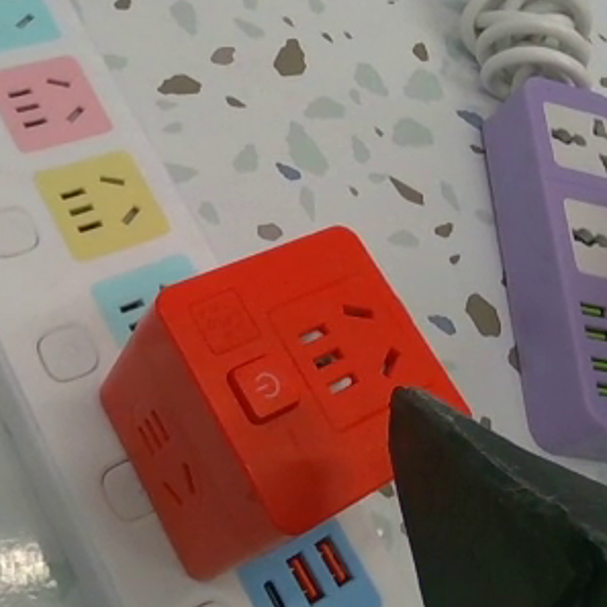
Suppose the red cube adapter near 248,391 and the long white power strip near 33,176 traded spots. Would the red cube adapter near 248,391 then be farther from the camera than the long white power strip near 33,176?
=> Yes
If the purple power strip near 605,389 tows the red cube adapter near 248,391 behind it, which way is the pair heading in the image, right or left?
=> Right
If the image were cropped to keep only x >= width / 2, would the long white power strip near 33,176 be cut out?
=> Yes
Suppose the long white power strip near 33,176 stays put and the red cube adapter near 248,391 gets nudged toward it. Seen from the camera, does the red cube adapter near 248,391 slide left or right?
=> Left
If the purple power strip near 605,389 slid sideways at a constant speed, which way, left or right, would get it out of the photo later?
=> Left
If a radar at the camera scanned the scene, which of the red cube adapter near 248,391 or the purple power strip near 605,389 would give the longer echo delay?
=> The purple power strip
